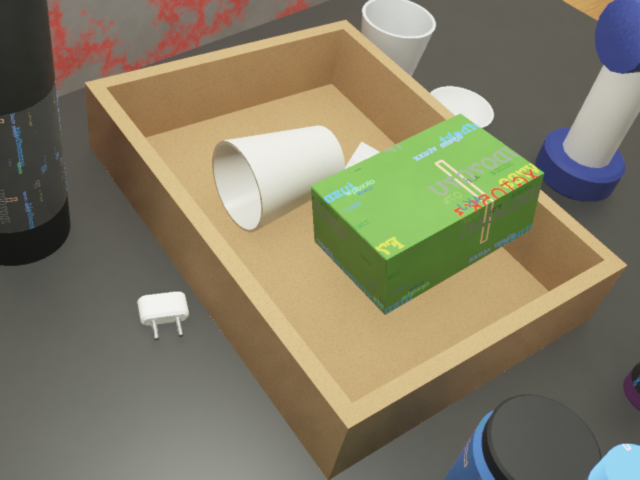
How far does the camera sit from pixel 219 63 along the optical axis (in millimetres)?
742

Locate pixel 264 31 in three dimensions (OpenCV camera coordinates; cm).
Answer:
(-6.8, -25.5, 92.3)

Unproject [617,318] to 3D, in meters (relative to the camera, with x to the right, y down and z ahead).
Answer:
(0.274, 0.072, 0.694)

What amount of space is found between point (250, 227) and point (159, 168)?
3.98 inches

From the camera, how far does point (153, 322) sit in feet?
1.95

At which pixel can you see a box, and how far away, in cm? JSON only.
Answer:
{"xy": [424, 210], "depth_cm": 57.8}

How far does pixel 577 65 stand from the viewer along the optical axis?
0.99 metres

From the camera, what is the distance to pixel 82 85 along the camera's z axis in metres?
1.11

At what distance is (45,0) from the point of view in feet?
1.63

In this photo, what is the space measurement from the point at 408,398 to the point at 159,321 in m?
0.21

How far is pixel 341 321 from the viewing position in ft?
2.08

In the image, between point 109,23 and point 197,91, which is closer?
point 197,91

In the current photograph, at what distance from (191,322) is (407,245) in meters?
0.19

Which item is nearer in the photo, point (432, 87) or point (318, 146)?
point (318, 146)

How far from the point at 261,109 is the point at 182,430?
1.270ft

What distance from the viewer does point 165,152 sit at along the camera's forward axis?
74.1 centimetres

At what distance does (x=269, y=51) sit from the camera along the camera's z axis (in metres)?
0.77

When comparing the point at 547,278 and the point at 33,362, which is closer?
the point at 33,362
